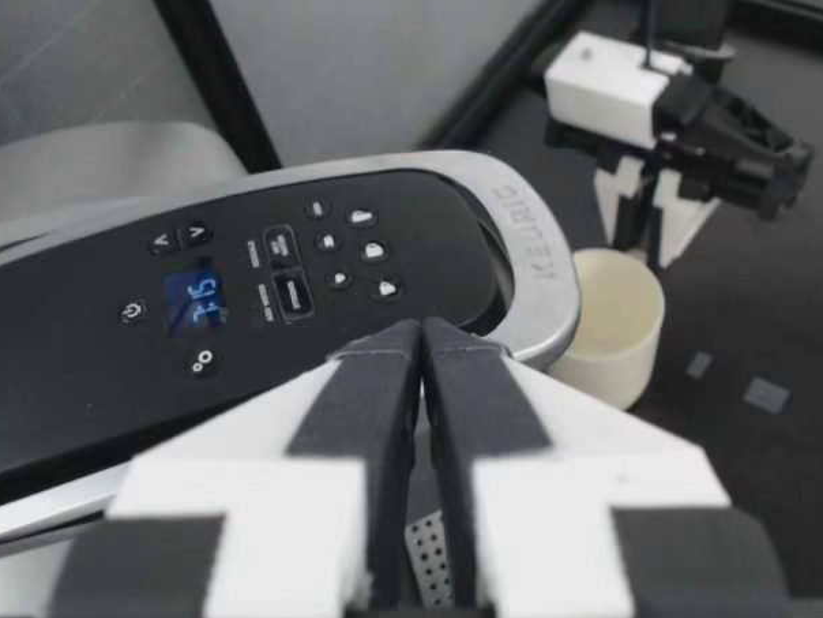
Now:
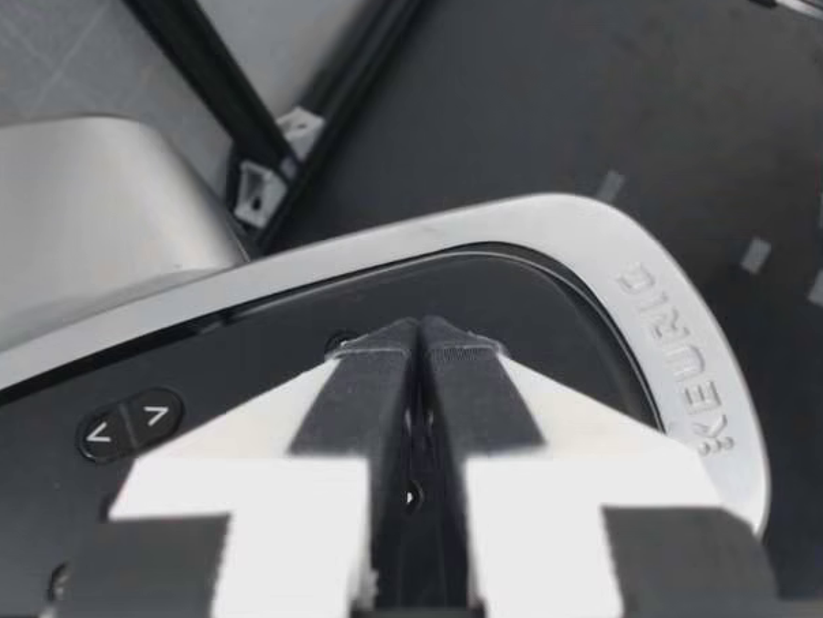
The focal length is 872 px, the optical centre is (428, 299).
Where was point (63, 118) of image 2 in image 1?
[164, 123]
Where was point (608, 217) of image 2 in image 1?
[490, 161]
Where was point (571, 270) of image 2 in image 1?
[463, 185]
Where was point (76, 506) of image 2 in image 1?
[139, 281]
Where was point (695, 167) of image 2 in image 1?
hidden
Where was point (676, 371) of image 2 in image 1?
[524, 238]
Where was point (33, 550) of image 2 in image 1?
[109, 303]
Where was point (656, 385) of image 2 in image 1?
[509, 243]
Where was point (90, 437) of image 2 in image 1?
[154, 247]
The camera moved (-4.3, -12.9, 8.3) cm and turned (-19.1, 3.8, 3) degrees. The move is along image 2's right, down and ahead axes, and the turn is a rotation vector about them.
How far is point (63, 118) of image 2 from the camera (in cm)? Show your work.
Match in image 1: (164, 123)
Lens distortion: small
Without the rotation = (164, 123) rotated by (19.1, -3.8, -3) degrees = (39, -205)
Parallax in y = -205 − 118 = -323 px
Pixels from centre = -205 − 299 = -504 px
Depth = (focal length × move down − pixels from centre × move ahead) ÷ parallax = (872 × (-12.9) − (-504) × 8.3) ÷ (-323) = (-11248.8 − (-4183.2)) ÷ (-323) = -7065.6 ÷ (-323) = 21.9 cm
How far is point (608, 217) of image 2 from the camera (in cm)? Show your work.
Match in image 1: (490, 161)
Lens distortion: small
Without the rotation = (490, 161) rotated by (19.1, -3.8, -3) degrees = (419, -168)
Parallax in y = -168 − 217 = -385 px
Pixels from centre = -168 − 299 = -467 px
Depth = (focal length × move down − pixels from centre × move ahead) ÷ parallax = (872 × (-12.9) − (-467) × 8.3) ÷ (-385) = (-11248.8 − (-3876.1)) ÷ (-385) = -7372.7 ÷ (-385) = 19.1 cm
